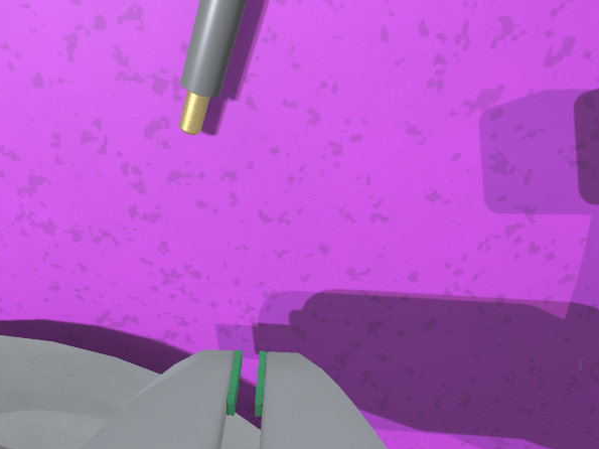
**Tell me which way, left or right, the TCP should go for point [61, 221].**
Easy: left.

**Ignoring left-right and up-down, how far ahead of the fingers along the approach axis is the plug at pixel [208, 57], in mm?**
14 mm forward.

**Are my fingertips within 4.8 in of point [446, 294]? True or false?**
True

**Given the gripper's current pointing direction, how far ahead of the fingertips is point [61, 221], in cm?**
3.4 cm along the approach axis.

